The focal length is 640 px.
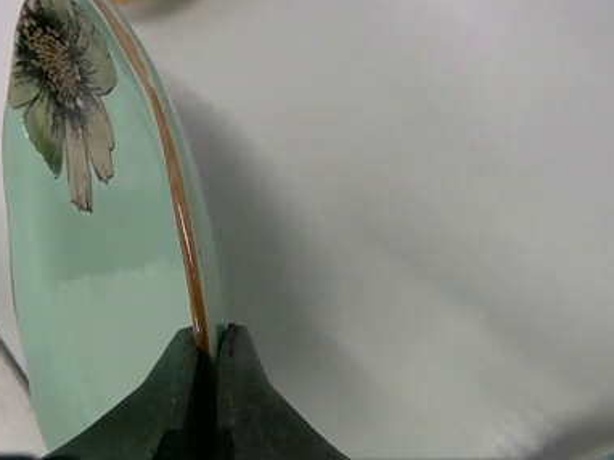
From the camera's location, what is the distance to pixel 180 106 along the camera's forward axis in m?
0.28

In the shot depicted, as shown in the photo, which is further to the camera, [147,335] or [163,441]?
[147,335]

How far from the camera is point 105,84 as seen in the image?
0.19 m

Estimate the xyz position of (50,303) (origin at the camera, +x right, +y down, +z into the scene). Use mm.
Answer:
(-103, 29, 244)

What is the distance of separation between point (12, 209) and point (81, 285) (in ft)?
0.19

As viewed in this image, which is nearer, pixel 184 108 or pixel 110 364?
pixel 110 364

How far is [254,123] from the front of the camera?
260mm

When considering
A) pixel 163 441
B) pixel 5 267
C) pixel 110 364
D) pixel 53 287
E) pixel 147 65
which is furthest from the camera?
pixel 5 267

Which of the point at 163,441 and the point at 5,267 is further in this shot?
the point at 5,267

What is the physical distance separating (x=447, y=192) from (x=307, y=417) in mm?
98

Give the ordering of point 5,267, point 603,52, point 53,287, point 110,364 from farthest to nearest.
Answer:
point 5,267, point 53,287, point 110,364, point 603,52

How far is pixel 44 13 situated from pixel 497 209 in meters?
0.16

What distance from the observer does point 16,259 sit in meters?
0.26

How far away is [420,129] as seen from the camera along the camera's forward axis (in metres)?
0.22

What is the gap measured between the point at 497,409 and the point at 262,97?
0.14 metres

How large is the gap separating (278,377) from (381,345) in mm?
47

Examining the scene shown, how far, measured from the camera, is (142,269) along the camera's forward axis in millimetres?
197

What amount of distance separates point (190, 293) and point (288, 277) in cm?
11.9

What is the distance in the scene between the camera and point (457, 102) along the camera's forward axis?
0.710 ft

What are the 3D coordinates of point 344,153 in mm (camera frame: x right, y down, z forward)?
(13, -28, 237)

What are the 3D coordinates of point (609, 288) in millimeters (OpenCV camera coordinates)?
(86, 17, 190)

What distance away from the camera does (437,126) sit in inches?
8.64

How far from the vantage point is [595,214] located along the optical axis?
19.3 centimetres
